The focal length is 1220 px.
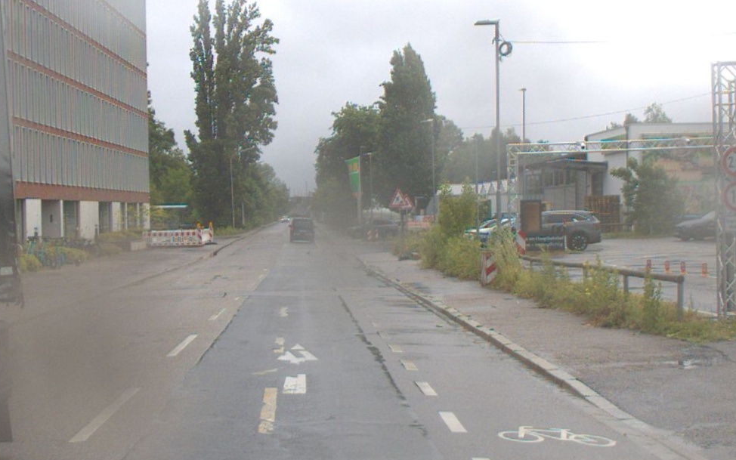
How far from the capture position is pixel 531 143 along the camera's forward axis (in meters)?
35.4

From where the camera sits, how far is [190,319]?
63.5 ft

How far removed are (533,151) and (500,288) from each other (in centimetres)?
851

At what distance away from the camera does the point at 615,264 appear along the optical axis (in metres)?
19.3

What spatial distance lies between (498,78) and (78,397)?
71.3 ft

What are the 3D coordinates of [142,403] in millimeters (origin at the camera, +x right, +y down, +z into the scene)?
(-1855, 1367, 9992)

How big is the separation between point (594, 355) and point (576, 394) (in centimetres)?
268

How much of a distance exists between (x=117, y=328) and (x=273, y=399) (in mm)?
8349

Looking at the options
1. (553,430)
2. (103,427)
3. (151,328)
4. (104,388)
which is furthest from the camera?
(151,328)

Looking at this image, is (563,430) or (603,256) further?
(603,256)

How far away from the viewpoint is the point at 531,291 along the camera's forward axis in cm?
2490

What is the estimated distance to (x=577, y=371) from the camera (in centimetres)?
1290

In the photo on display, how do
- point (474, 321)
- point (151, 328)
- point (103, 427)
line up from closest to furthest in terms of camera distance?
point (103, 427) → point (151, 328) → point (474, 321)

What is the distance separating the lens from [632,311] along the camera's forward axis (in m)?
17.7

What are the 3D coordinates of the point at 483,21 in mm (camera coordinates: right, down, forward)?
(2906, -4978, 30673)

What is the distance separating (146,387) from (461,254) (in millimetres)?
26368

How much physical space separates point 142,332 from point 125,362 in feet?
14.8

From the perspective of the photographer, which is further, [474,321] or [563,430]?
[474,321]

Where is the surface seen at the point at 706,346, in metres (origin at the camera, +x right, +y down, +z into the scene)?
(3.95, 1.29, 14.39)

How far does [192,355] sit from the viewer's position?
45.8ft

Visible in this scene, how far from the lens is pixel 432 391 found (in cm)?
1121

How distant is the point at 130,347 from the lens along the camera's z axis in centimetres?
1501

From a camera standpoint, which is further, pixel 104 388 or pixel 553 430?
pixel 104 388
